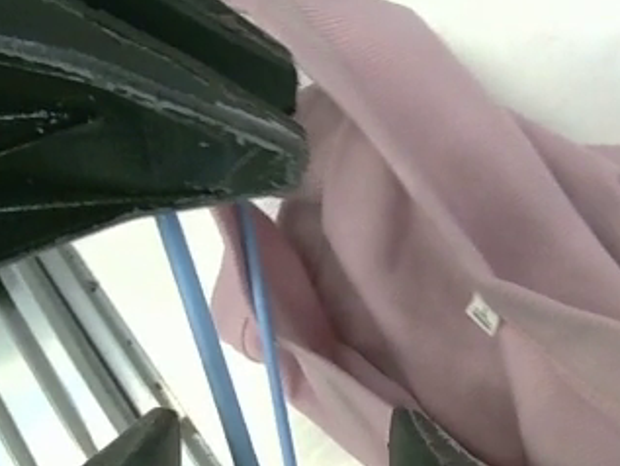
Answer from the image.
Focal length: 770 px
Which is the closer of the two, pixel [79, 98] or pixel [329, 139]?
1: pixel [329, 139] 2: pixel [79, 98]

2

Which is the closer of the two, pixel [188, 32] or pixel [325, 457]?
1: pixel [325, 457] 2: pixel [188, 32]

2

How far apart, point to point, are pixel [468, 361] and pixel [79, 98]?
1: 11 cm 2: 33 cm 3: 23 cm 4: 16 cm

4

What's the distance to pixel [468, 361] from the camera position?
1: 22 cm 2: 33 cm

1

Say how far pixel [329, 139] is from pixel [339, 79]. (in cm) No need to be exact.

4 cm

